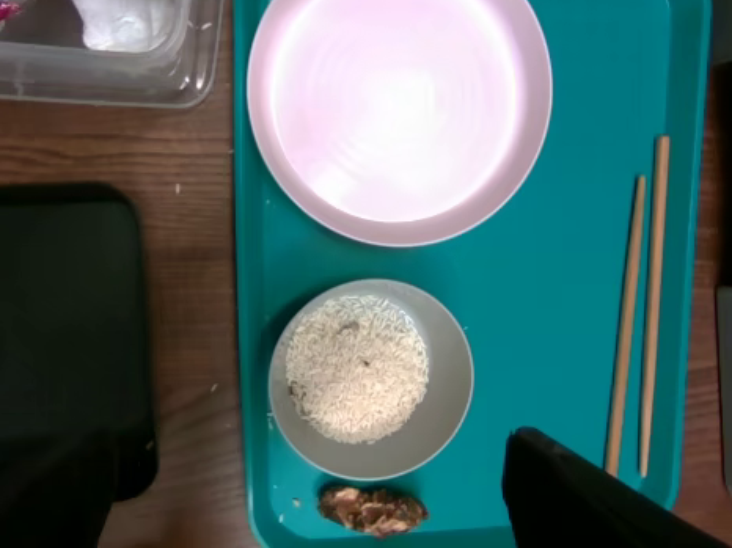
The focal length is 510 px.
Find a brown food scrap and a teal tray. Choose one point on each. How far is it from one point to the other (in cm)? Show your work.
Brown food scrap: pixel (382, 514), depth ≈ 33.1 cm
Teal tray: pixel (522, 275), depth ≈ 34.4 cm
Difference across the image ≈ 18.3 cm
Depth difference = 34.4 − 33.1 = 1.3 cm
Total distance = √(difference across the image² + depth difference²) = √(18.3² + 1.3²) = 18.3 cm
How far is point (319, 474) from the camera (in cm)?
34.5
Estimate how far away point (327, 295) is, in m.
0.311
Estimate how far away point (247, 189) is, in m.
0.314
